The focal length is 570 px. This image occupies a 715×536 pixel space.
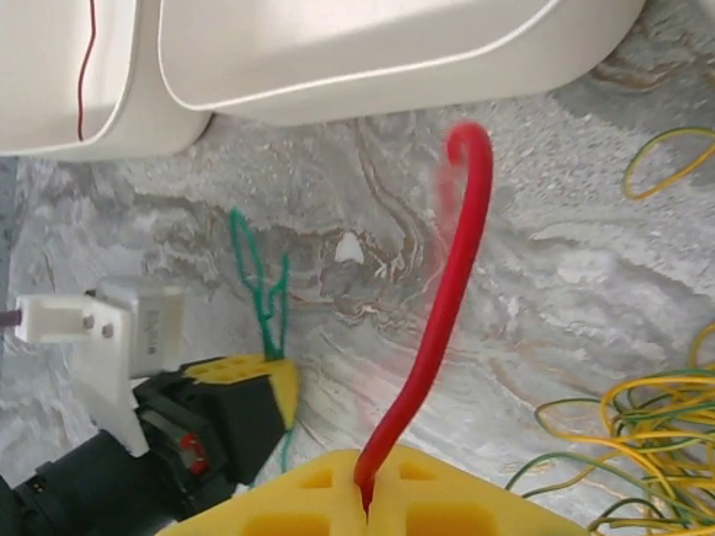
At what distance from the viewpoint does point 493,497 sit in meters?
0.073

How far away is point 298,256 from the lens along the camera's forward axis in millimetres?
354

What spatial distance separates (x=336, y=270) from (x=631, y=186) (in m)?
0.164

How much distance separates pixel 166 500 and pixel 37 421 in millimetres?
412

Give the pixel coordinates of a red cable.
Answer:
(448, 283)

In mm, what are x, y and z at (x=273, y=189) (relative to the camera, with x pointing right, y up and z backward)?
(-55, 51, -371)

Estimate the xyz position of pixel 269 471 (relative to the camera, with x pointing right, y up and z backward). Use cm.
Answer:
(-5.6, -12.9, -36.0)

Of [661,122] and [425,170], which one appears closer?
[661,122]

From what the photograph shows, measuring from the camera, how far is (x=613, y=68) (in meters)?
0.237

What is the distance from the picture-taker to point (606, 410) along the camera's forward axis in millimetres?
233

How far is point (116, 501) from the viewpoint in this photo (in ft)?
0.814

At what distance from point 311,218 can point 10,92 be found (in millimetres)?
357

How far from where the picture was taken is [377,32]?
0.316 metres

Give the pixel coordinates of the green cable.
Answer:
[263,297]

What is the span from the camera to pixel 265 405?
0.303 m

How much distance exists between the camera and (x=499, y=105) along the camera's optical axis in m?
0.271

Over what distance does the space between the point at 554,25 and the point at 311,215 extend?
7.59 inches

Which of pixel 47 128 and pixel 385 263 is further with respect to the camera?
pixel 47 128

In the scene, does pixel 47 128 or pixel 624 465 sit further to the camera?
pixel 47 128
